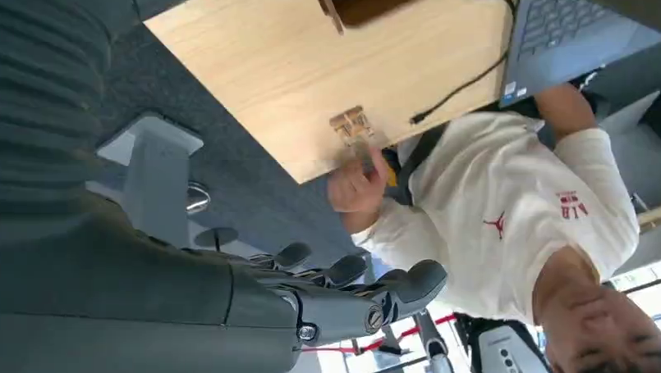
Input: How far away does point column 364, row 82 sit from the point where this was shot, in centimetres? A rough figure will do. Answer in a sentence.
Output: The distance between the lens and point column 364, row 82 is 46 cm.
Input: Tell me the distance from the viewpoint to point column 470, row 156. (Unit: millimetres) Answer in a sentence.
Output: Seen from the camera, point column 470, row 156 lies at a depth of 675 mm.
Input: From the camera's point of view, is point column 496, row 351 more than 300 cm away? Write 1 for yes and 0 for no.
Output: 0
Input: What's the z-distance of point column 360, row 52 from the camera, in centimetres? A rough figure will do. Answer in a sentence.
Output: In this image, the depth of point column 360, row 52 is roughly 42 cm.
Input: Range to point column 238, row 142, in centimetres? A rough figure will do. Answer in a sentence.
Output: Point column 238, row 142 sits 163 cm from the camera.
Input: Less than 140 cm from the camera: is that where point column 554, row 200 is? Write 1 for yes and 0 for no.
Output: 1
